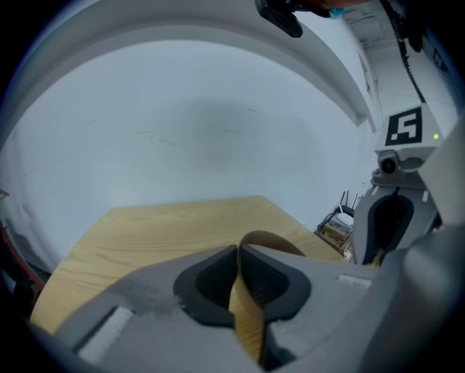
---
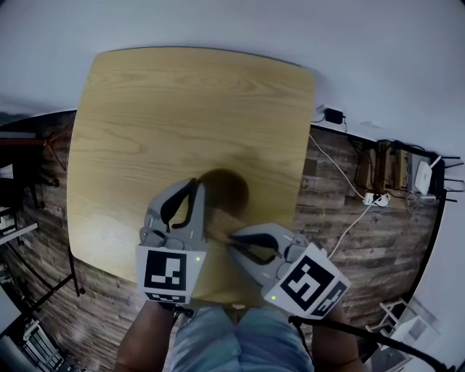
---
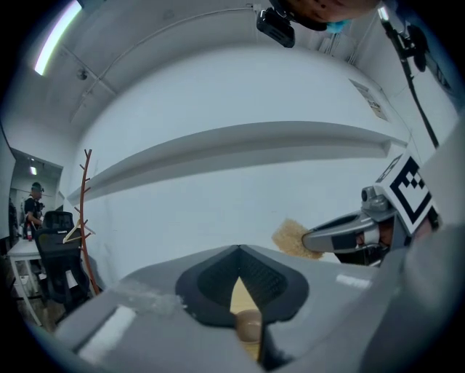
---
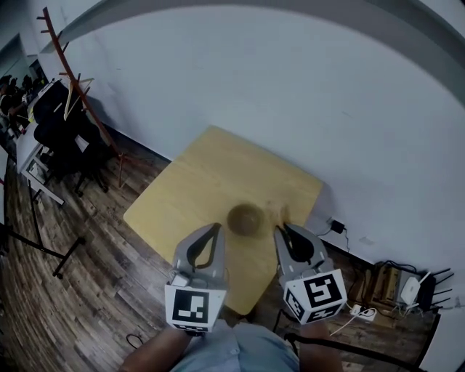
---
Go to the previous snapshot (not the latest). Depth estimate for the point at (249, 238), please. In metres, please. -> About 0.517 m from the camera.
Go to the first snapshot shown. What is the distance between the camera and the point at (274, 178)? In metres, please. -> 0.460 m, roughly.
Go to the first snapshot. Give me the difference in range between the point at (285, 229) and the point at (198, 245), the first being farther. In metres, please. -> 0.053 m, approximately.
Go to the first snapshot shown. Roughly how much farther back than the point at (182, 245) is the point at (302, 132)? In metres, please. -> Something like 0.247 m.
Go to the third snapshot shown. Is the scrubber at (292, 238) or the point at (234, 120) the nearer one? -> That would be the scrubber at (292, 238).
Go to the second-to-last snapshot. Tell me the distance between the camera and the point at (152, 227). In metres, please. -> The camera is 0.582 m from the point at (152, 227).
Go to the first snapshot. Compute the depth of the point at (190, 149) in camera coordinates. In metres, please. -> The camera is 0.314 m from the point at (190, 149).
